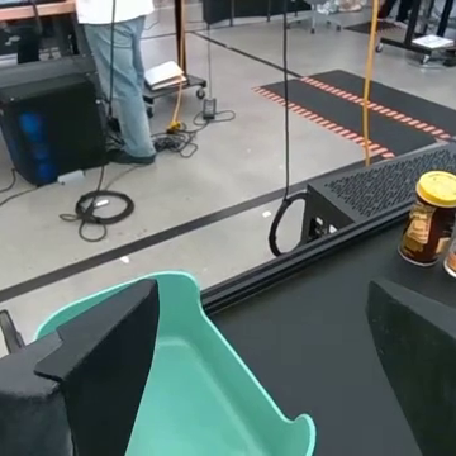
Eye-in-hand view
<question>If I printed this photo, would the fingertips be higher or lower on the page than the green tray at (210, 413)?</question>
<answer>Higher.</answer>
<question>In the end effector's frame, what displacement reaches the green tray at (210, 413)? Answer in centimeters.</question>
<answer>2.2 centimeters to the left, then 21.2 centimeters down, then 18.2 centimeters forward.</answer>
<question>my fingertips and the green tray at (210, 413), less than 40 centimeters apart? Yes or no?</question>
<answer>Yes.</answer>
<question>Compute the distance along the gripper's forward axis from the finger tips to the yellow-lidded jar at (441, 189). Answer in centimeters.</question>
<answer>~34.1 centimeters.</answer>
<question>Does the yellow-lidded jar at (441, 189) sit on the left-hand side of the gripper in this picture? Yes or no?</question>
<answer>No.</answer>
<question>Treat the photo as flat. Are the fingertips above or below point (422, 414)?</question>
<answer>Above.</answer>
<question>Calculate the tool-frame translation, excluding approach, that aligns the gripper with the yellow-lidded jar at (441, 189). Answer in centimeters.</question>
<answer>22.7 centimeters to the right, then 5.3 centimeters down.</answer>
